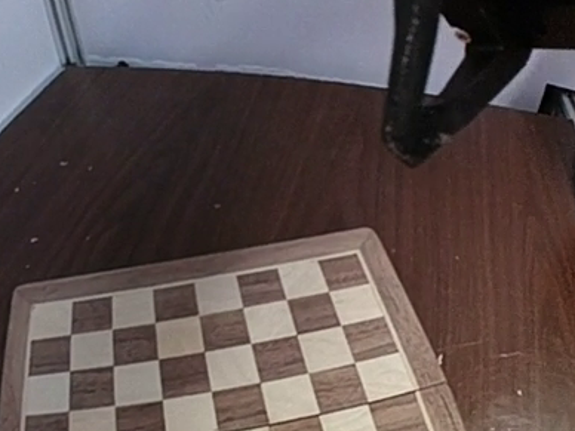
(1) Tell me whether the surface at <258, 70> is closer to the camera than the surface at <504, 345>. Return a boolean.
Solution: False
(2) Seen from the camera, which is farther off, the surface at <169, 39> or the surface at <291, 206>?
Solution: The surface at <169, 39>.
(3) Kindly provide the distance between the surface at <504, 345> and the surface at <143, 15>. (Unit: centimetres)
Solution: 62.7 cm.
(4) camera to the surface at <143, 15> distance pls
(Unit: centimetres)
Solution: 66.7 cm.
